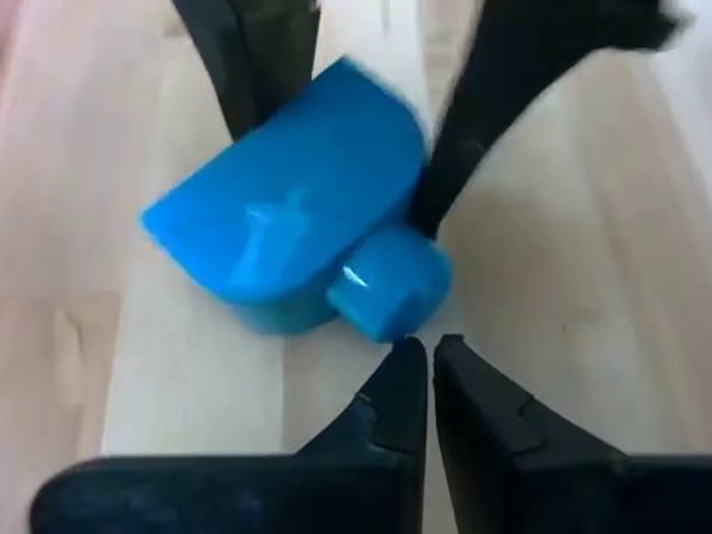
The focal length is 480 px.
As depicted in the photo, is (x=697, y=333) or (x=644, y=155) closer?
(x=697, y=333)

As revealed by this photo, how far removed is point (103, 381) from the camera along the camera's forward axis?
123mm

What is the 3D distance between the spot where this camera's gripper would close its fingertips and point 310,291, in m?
0.031

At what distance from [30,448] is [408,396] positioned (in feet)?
0.323

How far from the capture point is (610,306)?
4.78 inches

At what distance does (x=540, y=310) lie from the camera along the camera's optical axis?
0.401 ft

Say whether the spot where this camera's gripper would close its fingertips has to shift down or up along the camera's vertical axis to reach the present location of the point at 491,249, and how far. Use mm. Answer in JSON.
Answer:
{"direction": "up", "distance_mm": 25}

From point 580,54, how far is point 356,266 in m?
0.061

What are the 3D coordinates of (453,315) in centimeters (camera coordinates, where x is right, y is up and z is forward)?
(2.5, -1.3, 12.3)

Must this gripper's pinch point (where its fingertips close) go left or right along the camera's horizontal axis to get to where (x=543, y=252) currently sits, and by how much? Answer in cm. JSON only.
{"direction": "right", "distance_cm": 3.4}

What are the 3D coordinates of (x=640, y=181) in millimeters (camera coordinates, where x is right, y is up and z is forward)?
(84, 25, 135)

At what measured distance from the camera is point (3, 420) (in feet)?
0.395

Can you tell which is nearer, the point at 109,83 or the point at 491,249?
the point at 491,249

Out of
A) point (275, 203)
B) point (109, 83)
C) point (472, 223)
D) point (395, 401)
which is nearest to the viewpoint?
point (395, 401)

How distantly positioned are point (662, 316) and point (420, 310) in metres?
0.065

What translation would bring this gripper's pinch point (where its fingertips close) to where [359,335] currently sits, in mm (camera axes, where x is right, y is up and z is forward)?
(-16, 3, 15)

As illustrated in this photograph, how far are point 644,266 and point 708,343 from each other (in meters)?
0.025

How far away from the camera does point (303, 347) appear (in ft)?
0.402

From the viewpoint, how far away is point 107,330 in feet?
0.419

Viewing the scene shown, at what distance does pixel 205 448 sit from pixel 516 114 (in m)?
0.101

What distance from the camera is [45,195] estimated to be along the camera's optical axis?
0.145 metres

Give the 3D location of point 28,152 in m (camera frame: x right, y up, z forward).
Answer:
(-0.099, 0.035, 0.152)

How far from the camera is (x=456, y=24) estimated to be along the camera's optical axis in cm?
16.3

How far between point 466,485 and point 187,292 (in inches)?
3.46

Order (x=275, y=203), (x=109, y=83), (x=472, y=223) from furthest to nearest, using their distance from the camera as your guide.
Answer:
(x=109, y=83) > (x=472, y=223) > (x=275, y=203)

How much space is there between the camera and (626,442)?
10.8 centimetres

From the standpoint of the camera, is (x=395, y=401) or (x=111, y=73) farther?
(x=111, y=73)
